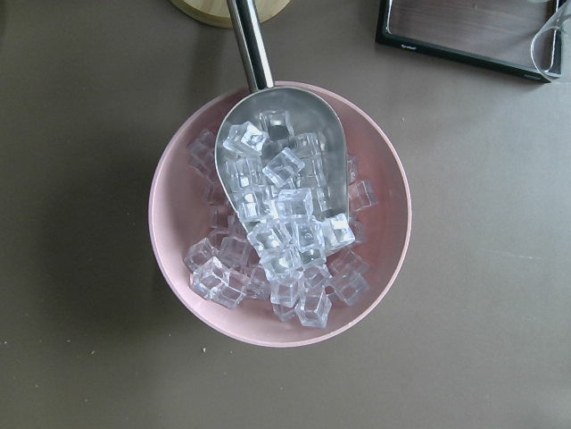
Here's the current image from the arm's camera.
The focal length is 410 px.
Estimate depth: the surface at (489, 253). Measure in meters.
0.43 m
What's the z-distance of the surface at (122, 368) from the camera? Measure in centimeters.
37 cm
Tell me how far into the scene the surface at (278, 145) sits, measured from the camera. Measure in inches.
12 in
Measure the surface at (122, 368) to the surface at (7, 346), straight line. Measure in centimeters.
10 cm
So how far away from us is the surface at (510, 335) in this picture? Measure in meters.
0.43 m
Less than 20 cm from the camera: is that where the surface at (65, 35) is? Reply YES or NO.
NO
